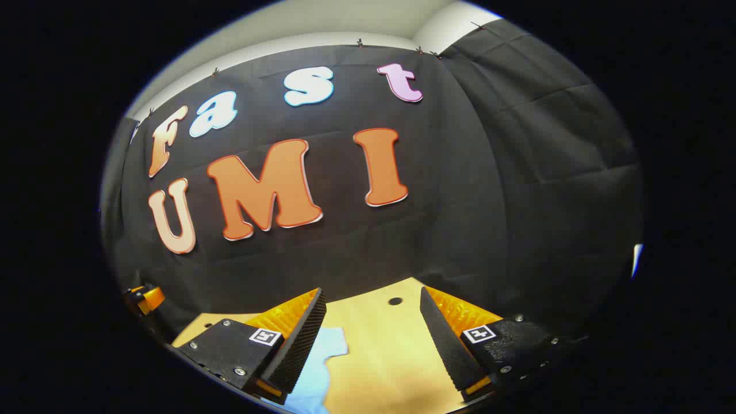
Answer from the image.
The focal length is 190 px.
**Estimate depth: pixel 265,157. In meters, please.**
0.488 m

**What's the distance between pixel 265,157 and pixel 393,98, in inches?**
22.4 in

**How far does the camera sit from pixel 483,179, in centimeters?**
60.4 cm

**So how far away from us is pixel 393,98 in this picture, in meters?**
0.626 m

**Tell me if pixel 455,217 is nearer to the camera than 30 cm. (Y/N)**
N

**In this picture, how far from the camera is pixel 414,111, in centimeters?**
66.9 cm

